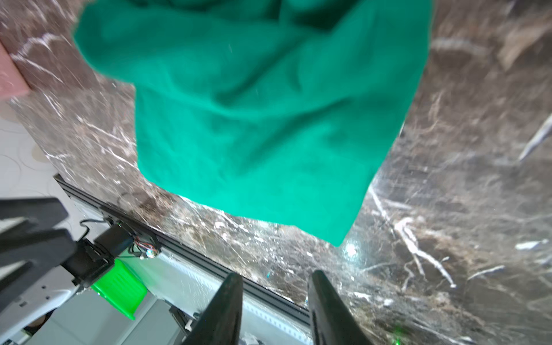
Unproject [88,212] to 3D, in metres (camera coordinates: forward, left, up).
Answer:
(0.583, 0.563, -0.114)

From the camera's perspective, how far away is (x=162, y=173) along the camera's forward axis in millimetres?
207

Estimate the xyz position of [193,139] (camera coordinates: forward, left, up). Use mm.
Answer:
(168, 71, 26)

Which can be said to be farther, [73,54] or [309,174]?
[73,54]

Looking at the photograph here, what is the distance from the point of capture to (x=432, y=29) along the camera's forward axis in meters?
0.10

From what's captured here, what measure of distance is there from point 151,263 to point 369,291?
62.1cm

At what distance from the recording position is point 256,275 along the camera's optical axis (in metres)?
0.34

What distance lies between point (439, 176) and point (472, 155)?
0.071ft

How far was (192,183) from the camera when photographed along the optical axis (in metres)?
0.19

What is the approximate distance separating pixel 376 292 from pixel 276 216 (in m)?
0.16

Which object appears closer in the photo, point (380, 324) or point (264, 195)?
point (264, 195)

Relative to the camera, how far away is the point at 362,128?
11.0 centimetres

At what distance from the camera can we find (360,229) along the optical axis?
0.631 feet

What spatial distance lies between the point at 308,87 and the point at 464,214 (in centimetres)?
15.3

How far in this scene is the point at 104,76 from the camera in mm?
239

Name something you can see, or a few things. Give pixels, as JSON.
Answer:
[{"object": "green cloth", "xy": [263, 119]}]

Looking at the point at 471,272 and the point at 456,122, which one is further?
the point at 471,272

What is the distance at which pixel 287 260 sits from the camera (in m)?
0.28
